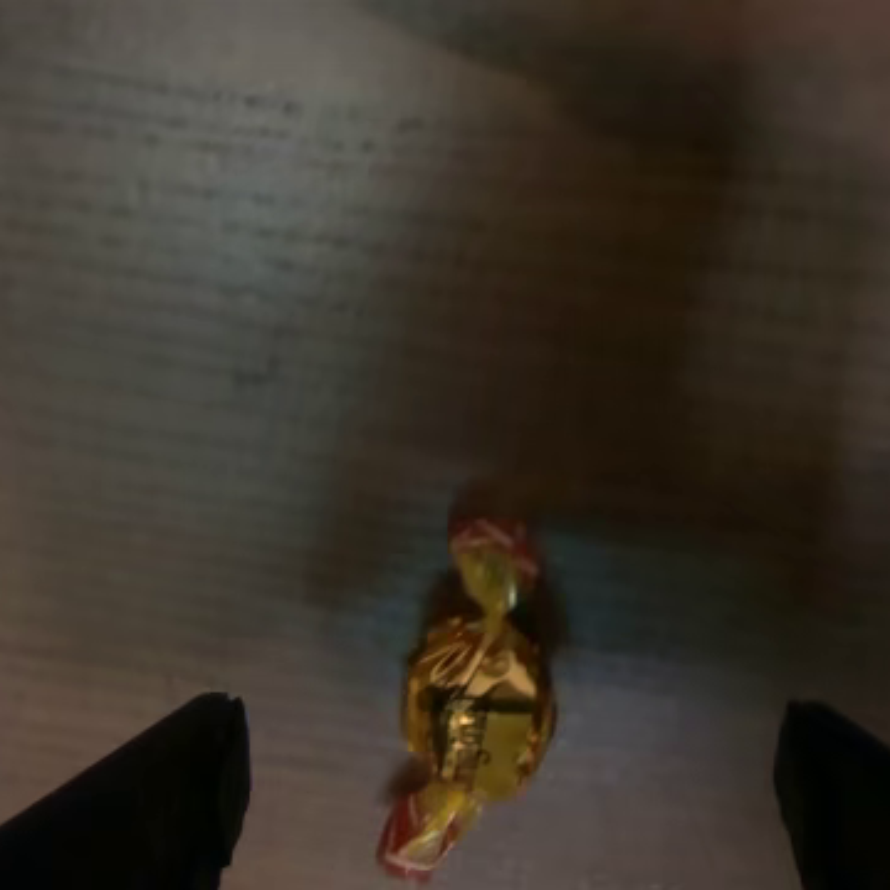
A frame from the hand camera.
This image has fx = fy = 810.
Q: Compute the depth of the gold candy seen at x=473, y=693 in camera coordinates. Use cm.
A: 11 centimetres
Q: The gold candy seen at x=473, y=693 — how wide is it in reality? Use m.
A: 0.02 metres
